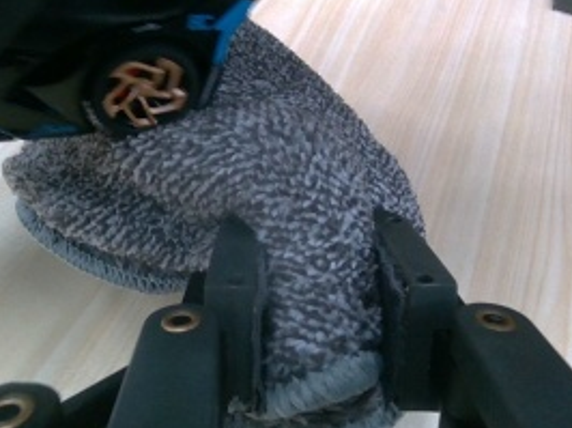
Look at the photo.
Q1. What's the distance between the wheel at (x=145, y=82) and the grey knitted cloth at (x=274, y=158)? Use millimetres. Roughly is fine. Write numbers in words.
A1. Twenty-eight millimetres

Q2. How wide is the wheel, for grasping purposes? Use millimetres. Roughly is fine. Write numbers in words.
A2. Twenty-two millimetres

